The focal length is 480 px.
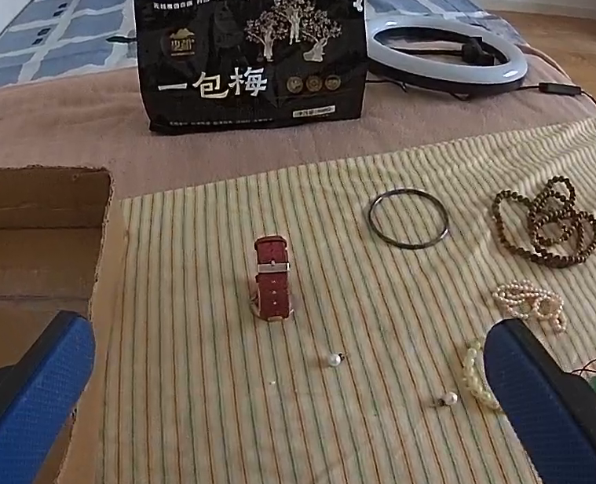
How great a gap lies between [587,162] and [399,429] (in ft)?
1.220

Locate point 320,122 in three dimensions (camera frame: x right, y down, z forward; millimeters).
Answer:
(25, -130, 514)

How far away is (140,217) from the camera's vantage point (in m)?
0.404

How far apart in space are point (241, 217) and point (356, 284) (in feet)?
0.378

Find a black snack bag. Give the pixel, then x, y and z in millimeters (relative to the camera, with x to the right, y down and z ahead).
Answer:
(253, 56), at (-45, -186, 460)

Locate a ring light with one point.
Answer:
(447, 56)

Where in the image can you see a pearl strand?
[532, 301]

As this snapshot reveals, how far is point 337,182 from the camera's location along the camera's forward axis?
1.436ft

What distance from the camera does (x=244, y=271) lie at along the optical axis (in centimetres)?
36.5

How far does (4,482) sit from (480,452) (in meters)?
0.271

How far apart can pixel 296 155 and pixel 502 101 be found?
29.0 cm

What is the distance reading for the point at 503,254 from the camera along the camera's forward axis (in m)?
0.377

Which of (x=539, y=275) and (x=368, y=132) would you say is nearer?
(x=539, y=275)

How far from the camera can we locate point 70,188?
13.93 inches

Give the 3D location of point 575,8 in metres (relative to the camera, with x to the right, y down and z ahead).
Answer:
(1.278, -1.011, 1.739)

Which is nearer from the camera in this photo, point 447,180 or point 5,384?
point 5,384

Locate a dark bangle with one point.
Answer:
(408, 218)

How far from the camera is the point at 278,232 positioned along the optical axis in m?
0.395

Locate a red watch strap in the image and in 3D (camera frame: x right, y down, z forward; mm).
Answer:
(272,280), at (-16, 24, 301)

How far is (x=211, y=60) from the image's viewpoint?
0.453 metres

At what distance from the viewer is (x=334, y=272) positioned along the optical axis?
1.202 ft
